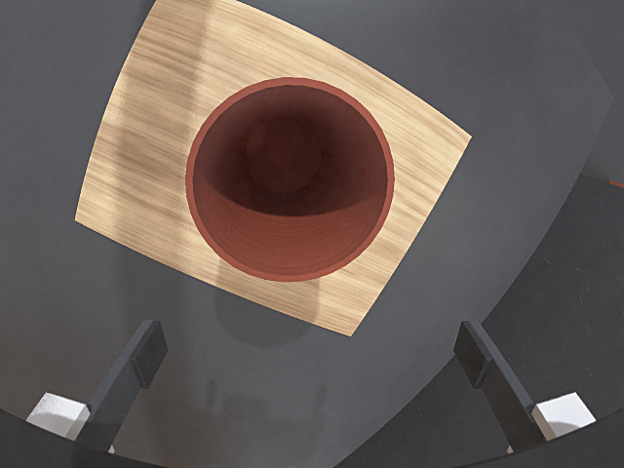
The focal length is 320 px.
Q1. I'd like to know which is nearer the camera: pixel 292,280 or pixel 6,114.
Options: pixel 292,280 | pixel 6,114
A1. pixel 292,280

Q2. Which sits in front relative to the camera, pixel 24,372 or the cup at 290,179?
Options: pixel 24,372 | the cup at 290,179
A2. the cup at 290,179

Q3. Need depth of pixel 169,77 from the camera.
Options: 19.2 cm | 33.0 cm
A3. 19.2 cm

